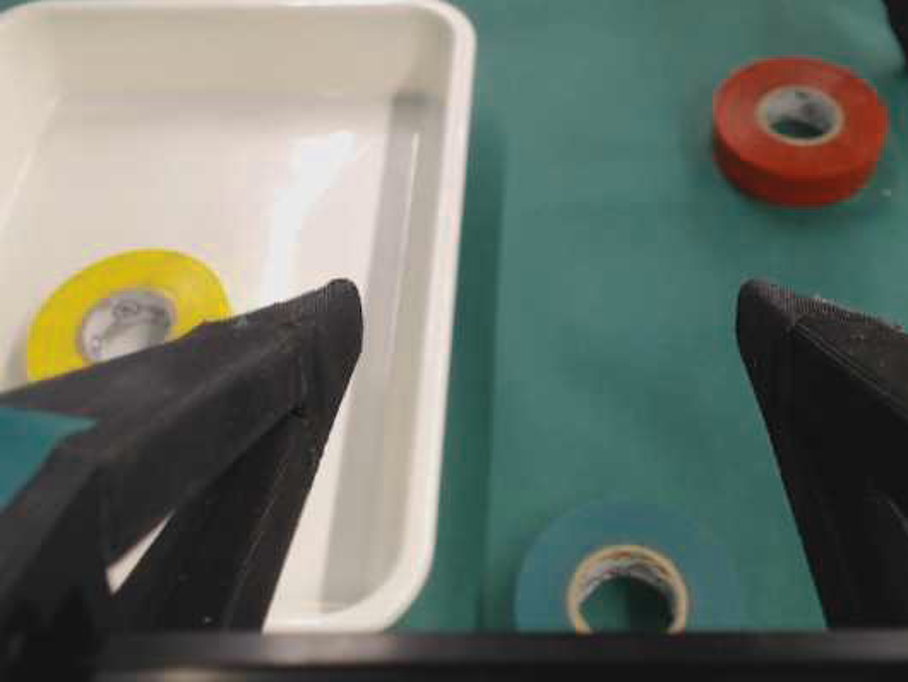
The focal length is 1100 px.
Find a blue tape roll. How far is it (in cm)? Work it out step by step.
Position in the image: (600, 544)
Edges: (521, 568), (731, 566)
Size in pixels = √((731 - 521)² + (568 - 566)²) = 210 px
Physical size ≈ 6.8 cm
Distance from the camera = focal length · physical size / size in pixels = 1100 · 6.8 / 210 = 35.6 cm
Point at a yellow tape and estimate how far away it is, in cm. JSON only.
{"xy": [134, 300], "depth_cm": 42.8}
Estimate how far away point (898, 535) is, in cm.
13.0
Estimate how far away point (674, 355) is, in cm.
42.7
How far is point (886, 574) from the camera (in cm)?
12.6
